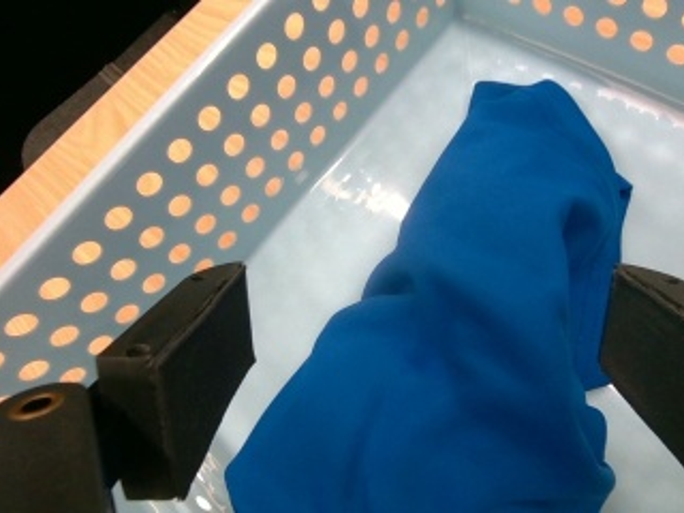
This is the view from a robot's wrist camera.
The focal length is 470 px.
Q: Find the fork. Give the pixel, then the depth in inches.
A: Not in view
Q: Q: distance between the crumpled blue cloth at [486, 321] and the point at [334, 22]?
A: About 5.1 inches
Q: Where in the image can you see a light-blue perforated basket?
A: [144, 182]
